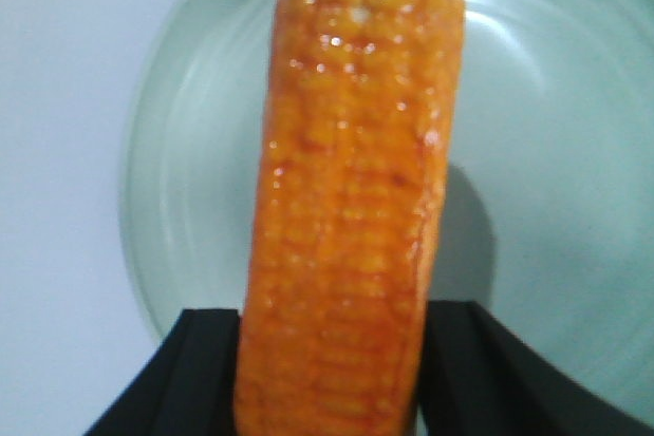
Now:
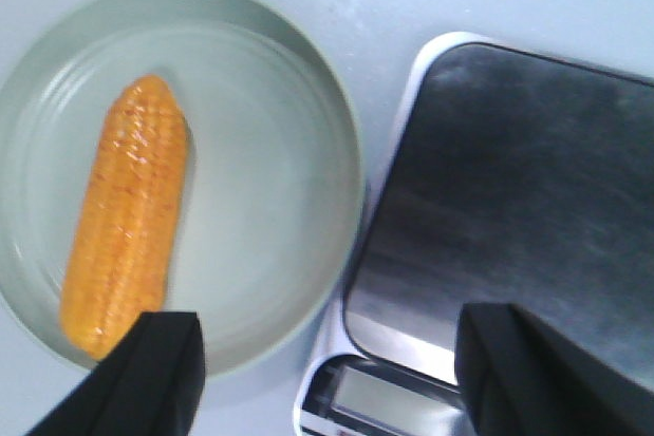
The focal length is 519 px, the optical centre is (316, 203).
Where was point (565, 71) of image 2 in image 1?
out of view
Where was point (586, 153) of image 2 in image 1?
out of view
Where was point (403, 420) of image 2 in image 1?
out of view
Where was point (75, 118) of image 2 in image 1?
[247, 104]
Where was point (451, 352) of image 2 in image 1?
out of view
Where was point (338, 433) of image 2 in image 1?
out of view
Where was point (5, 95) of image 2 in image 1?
[156, 80]
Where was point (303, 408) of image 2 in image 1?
out of view
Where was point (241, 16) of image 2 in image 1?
out of view
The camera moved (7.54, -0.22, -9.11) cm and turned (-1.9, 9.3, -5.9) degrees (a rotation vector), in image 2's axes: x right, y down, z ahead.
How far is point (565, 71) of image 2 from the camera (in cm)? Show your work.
In image 1: out of view, so can't triangulate
Depth by eye: about 21.4 cm
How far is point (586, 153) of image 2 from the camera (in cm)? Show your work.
In image 1: out of view, so can't triangulate
Depth by eye: about 21.3 cm
